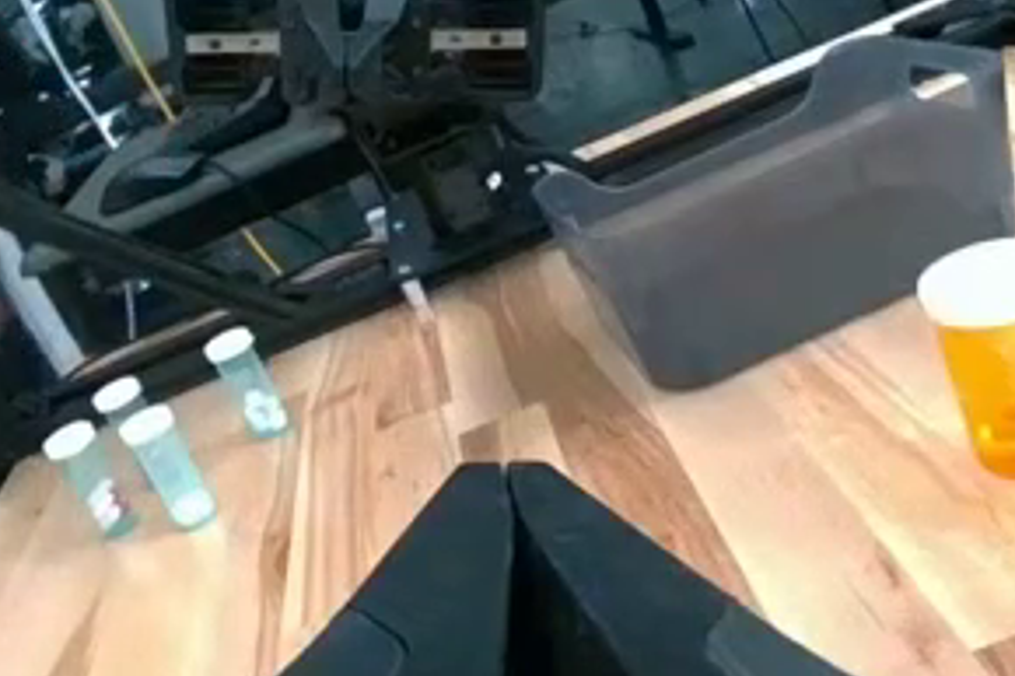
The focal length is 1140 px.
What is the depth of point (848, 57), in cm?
58.4
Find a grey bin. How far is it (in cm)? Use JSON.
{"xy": [740, 253], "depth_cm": 46.8}
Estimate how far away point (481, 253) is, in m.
0.733
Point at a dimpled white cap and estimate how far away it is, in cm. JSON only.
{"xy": [232, 341], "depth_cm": 68.5}
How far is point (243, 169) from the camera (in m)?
1.089
